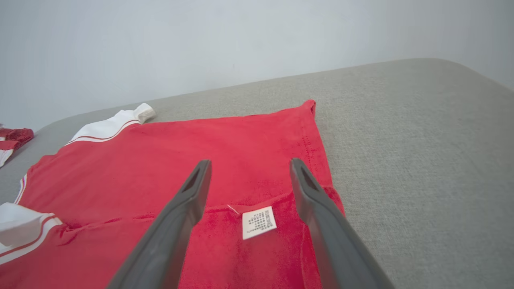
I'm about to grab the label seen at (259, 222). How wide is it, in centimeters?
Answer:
Around 2.9 cm across.
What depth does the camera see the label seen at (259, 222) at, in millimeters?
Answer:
168 mm.
